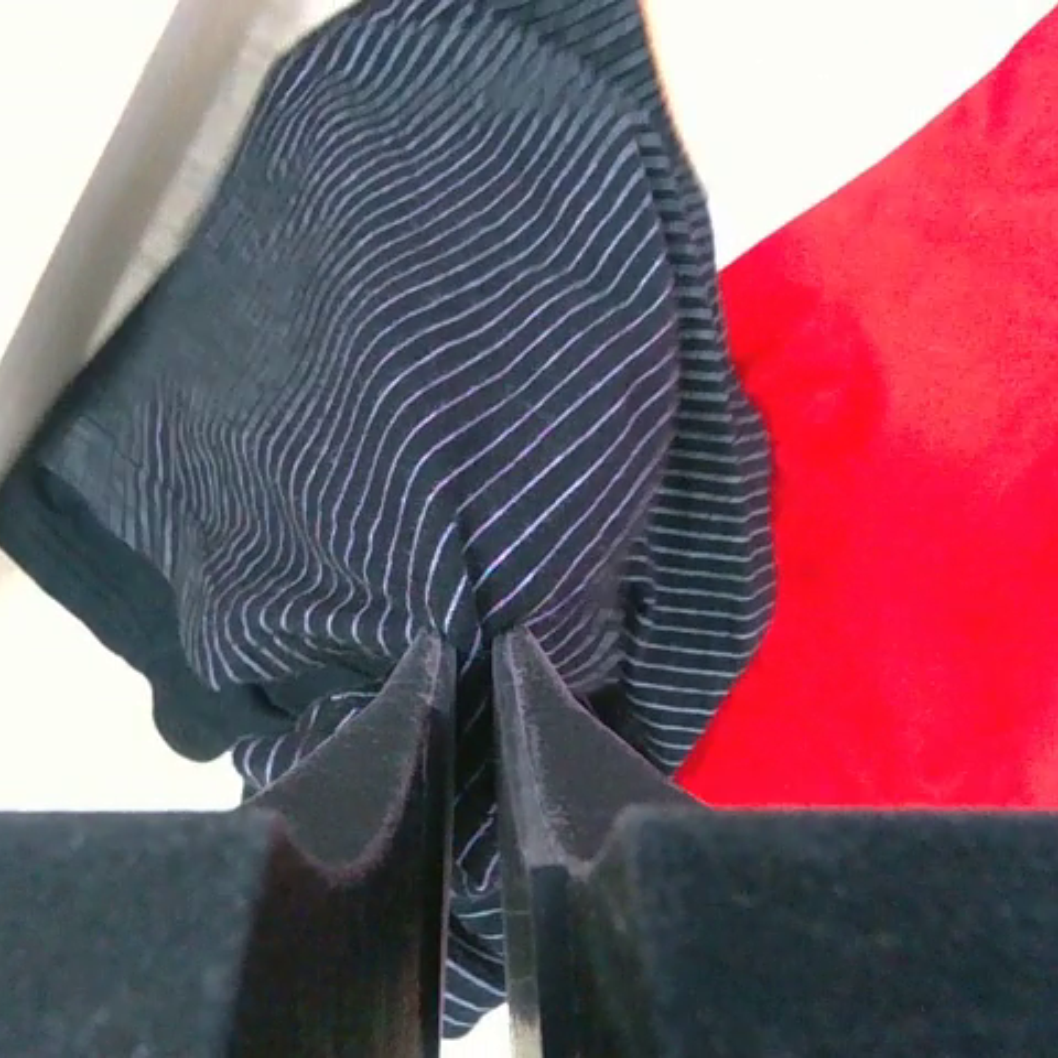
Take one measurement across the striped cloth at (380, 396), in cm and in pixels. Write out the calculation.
Actual size ~ 18.9 cm
Edge pixels: (184, 248), (742, 668)
Apparent size = sqrt((742 - 184)**2 + (668 - 248)**2) = 698 px
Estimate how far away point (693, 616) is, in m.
0.252
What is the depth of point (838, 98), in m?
0.282
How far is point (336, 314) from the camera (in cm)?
21.4
